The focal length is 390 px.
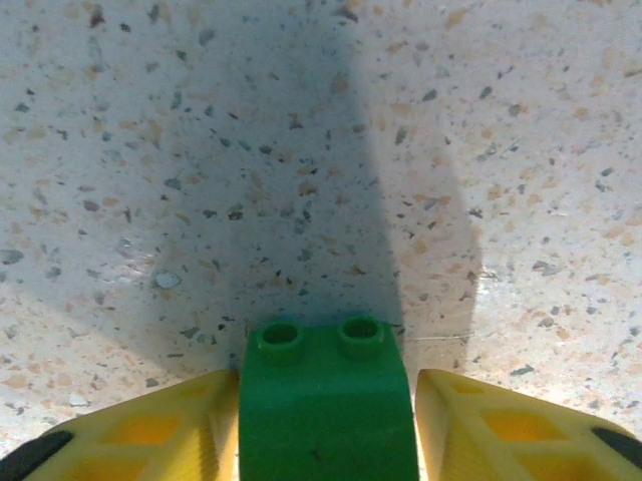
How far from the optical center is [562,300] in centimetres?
8.8

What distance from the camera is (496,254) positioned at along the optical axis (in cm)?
8.2

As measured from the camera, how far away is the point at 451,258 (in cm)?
8.2

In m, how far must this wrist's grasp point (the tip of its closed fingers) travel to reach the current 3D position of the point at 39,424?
0.071

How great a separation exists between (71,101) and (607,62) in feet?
0.303

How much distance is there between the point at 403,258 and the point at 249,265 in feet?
0.104

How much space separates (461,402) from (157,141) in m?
0.073

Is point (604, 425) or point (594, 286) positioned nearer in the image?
point (604, 425)

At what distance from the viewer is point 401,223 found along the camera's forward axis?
78 millimetres

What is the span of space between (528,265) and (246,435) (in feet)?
0.217

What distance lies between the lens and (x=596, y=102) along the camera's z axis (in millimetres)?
70

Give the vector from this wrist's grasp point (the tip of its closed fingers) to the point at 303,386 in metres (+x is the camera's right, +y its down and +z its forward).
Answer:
(-0.005, -0.009, -0.021)

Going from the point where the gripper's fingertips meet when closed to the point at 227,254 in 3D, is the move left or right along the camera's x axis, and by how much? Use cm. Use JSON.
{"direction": "left", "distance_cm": 2.0}

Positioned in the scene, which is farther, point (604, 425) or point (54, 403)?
point (54, 403)

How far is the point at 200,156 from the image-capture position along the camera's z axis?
0.232ft

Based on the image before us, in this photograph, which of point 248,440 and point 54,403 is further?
point 54,403

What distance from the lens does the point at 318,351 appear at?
7.9 centimetres

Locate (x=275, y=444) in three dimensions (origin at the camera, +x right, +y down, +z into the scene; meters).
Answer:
(-0.008, 0.035, 0.069)

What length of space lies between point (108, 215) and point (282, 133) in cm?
3.7

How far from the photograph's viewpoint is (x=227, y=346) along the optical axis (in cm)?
8.8

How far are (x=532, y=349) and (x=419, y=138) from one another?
0.193ft

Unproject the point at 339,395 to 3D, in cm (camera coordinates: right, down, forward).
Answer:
(0.3, 2.8, 7.2)

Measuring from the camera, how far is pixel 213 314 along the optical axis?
0.084 m

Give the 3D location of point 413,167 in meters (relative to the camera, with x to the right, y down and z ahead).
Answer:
(0.017, -0.014, 0.073)
